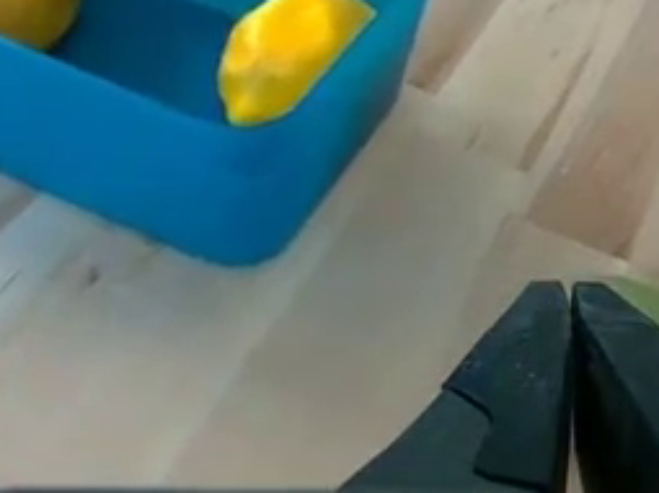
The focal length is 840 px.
Q: Which sits further from the lens, the point at column 187, row 187 or the point at column 355, row 254? Use a full sentence.
A: Out of the point at column 355, row 254 and the point at column 187, row 187, the one further from the camera is the point at column 355, row 254.
Q: Which of the point at column 567, row 308 and the point at column 151, row 29 is at the front, depth-wise? Use a full sentence.
A: Depth-wise, of the point at column 567, row 308 and the point at column 151, row 29, the nearer is the point at column 567, row 308.
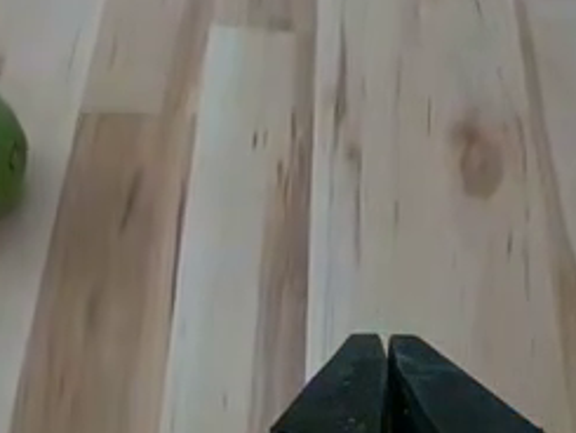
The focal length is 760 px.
Q: Which sits further from the lens, the point at column 179, row 95 or the point at column 76, row 271? Use a full sentence.
A: Out of the point at column 76, row 271 and the point at column 179, row 95, the one further from the camera is the point at column 179, row 95.
